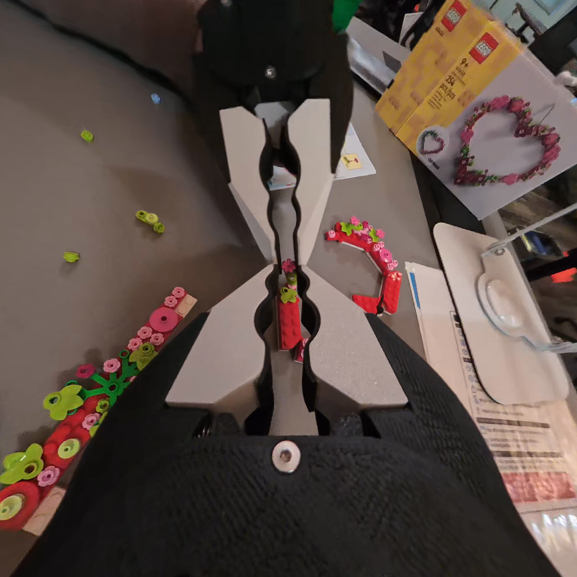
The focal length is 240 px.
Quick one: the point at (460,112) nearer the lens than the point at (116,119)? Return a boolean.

false

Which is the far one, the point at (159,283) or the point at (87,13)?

the point at (87,13)

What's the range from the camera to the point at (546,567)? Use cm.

around 4.0 cm

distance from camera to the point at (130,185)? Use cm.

around 19.0 cm

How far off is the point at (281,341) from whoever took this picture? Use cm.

around 17.8 cm

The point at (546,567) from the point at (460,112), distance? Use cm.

around 44.1 cm

